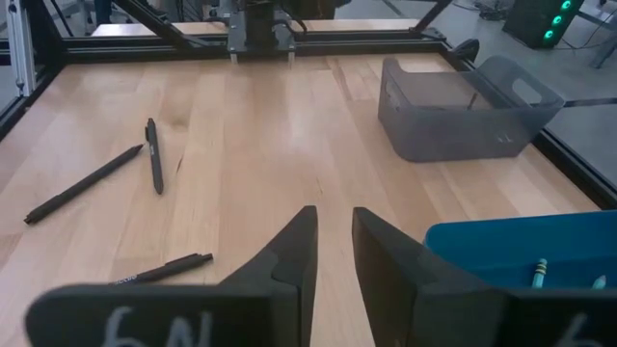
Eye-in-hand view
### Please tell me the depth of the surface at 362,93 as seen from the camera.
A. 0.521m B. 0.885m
A.

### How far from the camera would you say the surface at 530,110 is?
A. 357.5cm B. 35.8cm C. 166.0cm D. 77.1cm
B.

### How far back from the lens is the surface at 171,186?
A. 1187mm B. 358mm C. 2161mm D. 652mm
B.

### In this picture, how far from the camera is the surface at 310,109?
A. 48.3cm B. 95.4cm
A.

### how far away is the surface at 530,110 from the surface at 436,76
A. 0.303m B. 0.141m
B.

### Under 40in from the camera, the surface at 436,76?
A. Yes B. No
A.

